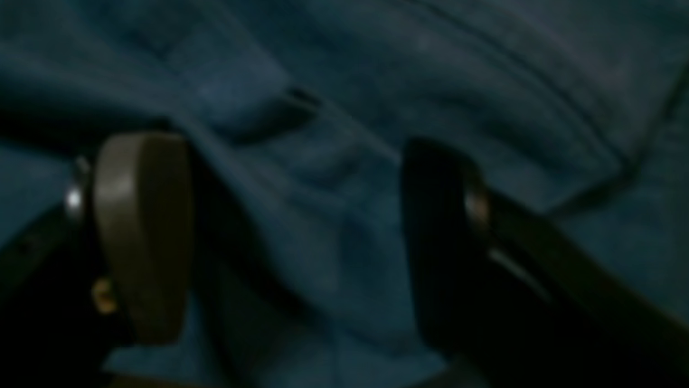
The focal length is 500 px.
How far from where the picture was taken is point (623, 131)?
12.2 cm

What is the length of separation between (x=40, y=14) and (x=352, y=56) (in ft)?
0.209

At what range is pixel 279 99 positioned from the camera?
0.098 meters

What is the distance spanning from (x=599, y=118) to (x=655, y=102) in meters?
0.020

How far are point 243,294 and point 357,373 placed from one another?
0.034 m

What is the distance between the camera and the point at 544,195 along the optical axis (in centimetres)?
12.5

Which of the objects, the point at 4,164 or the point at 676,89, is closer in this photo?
the point at 4,164

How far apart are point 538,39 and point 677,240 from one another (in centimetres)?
7.0

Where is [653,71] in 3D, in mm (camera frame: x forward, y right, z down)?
(127, 73, -29)

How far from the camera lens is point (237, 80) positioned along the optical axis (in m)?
0.097

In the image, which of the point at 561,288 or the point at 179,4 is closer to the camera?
the point at 561,288

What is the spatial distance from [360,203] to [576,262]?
4.5 cm

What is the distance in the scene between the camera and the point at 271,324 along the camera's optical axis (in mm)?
124

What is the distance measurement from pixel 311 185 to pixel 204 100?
2.8 centimetres

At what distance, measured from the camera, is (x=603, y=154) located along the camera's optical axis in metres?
0.122

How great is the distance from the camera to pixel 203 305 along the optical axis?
0.391 feet

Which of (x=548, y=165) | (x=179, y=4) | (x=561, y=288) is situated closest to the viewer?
(x=561, y=288)

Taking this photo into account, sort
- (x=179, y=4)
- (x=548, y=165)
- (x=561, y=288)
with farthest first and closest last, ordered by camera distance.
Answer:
(x=548, y=165), (x=179, y=4), (x=561, y=288)

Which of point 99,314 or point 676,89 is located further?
point 676,89

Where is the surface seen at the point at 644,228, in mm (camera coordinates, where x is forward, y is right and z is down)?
(136, 77, 9)

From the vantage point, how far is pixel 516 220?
8.5 cm

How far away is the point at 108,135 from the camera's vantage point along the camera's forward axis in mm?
98

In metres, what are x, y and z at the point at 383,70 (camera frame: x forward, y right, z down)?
(0.111, 0.008, -0.027)
